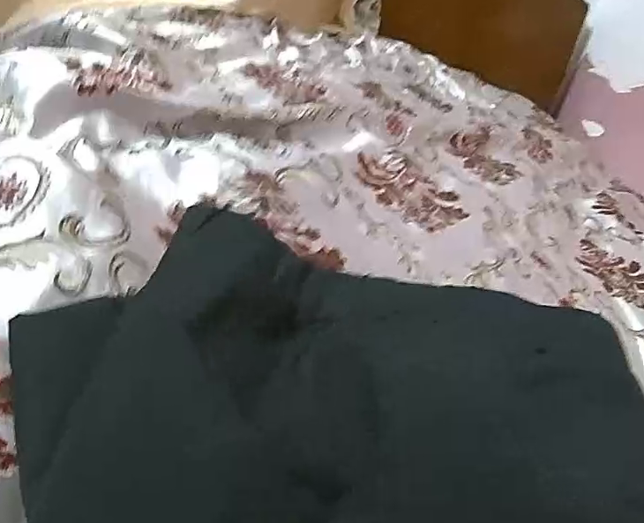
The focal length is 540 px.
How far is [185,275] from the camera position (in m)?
0.202

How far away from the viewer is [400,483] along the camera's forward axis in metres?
0.160

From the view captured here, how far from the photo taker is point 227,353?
0.566ft

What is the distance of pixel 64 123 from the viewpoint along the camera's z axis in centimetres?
44.6

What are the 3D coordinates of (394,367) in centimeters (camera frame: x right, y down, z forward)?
(2.7, 3.7, 19.6)

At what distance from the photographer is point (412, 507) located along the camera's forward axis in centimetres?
15.6

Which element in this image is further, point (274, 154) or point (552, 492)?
point (274, 154)

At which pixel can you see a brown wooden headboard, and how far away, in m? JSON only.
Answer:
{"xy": [483, 8], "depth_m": 1.607}

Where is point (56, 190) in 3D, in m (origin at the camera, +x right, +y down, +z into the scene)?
(-0.178, -0.057, 0.346)

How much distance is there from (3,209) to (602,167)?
152.8 cm

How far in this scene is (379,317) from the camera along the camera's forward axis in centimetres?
22.7

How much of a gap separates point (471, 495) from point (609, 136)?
1.739 metres

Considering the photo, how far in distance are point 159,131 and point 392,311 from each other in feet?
1.221

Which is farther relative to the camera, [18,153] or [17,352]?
[18,153]

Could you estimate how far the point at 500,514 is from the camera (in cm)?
16.1

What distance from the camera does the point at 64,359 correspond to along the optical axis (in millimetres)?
197

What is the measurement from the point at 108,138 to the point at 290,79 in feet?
1.286

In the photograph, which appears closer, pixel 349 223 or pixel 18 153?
pixel 18 153
